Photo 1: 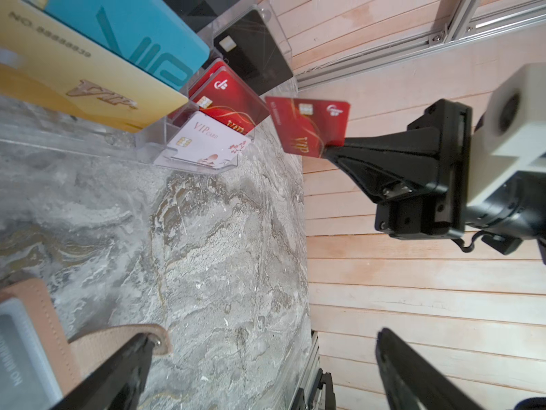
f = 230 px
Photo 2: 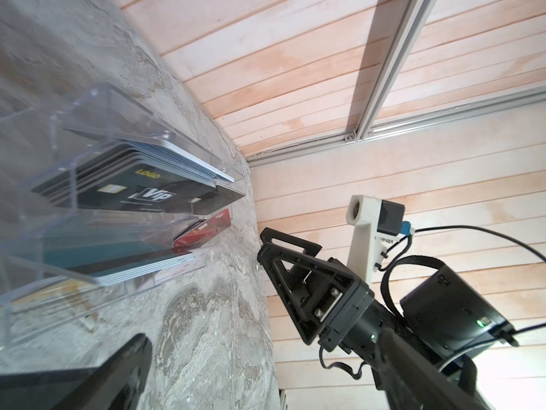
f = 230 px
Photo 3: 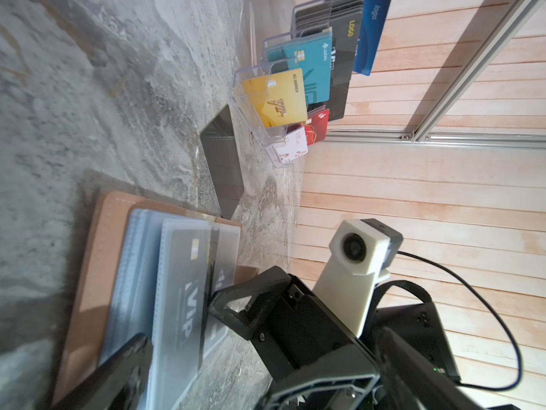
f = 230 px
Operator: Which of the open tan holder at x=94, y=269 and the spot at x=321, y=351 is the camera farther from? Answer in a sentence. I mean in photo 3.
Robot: Given the open tan holder at x=94, y=269 and the spot at x=321, y=351, the farther one from the lens is the spot at x=321, y=351.
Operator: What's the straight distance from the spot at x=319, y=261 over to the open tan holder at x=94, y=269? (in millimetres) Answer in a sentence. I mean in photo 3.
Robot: The vector from the spot at x=319, y=261 to the open tan holder at x=94, y=269 has a length of 828mm.
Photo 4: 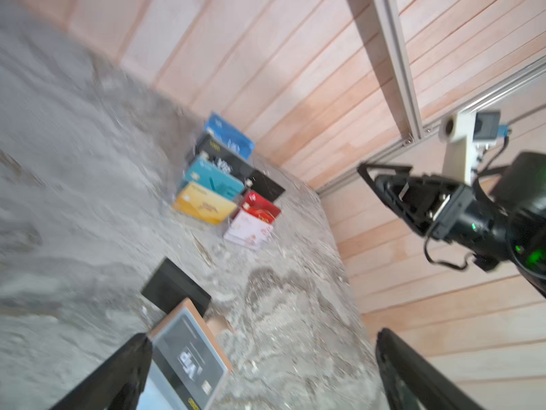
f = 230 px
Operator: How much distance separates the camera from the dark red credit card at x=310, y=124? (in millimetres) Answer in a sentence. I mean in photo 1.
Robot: As far as I can tell, the dark red credit card at x=310, y=124 is 170mm from the camera.
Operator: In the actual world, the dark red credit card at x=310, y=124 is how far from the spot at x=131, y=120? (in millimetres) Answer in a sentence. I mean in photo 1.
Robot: The dark red credit card at x=310, y=124 and the spot at x=131, y=120 sit about 121mm from each other.
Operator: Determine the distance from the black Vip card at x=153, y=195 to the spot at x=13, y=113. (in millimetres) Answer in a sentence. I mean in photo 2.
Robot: As the crow flies, the black Vip card at x=153, y=195 to the spot at x=13, y=113 is 99mm.
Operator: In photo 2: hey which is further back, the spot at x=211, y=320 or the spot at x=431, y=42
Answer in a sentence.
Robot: As for the spot at x=211, y=320 and the spot at x=431, y=42, the farther away is the spot at x=431, y=42.
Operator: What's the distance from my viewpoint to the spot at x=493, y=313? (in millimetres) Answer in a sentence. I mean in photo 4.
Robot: The spot at x=493, y=313 is at a depth of 635mm.
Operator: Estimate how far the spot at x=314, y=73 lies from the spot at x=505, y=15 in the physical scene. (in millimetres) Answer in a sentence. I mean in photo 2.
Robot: The direct distance between the spot at x=505, y=15 and the spot at x=314, y=73 works out to 346mm.
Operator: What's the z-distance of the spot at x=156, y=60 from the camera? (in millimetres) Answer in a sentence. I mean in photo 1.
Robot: The range from the camera to the spot at x=156, y=60 is 122mm.
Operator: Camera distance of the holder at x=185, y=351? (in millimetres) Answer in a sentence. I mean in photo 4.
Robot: The holder at x=185, y=351 lies at roughly 250mm from the camera.
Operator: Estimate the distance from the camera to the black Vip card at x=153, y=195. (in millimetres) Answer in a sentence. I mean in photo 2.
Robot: Looking through the camera, the black Vip card at x=153, y=195 is about 144mm away.
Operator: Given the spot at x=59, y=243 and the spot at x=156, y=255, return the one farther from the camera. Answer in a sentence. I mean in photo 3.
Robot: In terms of distance to the camera, between the spot at x=59, y=243 and the spot at x=156, y=255 the larger belongs to the spot at x=156, y=255.
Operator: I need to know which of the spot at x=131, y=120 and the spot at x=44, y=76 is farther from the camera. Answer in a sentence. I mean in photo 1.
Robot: Measured from the camera, the farther of the spot at x=131, y=120 and the spot at x=44, y=76 is the spot at x=131, y=120.
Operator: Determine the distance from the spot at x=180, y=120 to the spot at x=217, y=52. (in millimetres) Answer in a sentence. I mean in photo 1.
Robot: The distance of the spot at x=180, y=120 from the spot at x=217, y=52 is about 50mm.
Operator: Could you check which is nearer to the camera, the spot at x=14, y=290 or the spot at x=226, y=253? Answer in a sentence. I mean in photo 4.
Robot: Comparing how far the spot at x=14, y=290 and the spot at x=226, y=253 are from the camera, the nearer is the spot at x=14, y=290.
